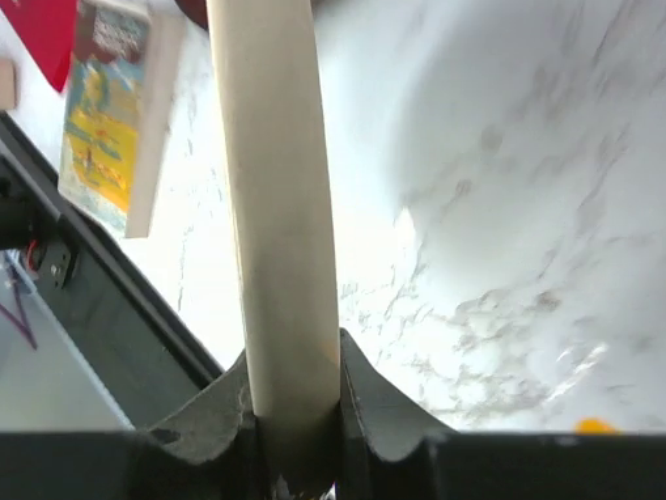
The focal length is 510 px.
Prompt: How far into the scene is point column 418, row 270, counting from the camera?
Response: Somewhere near 32.9cm.

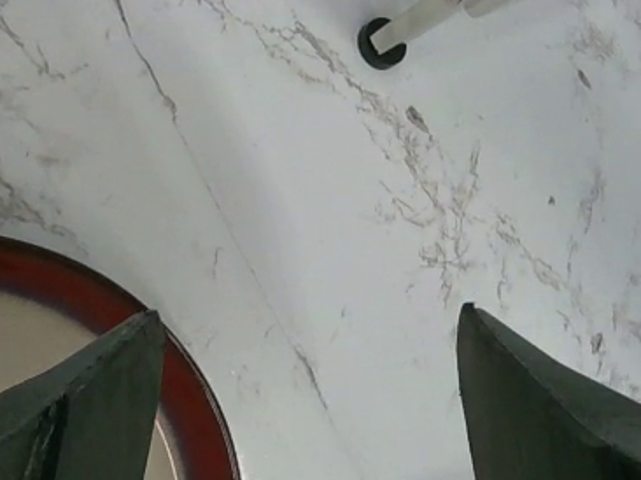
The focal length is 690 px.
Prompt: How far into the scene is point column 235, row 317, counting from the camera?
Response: Somewhere near 27.5cm.

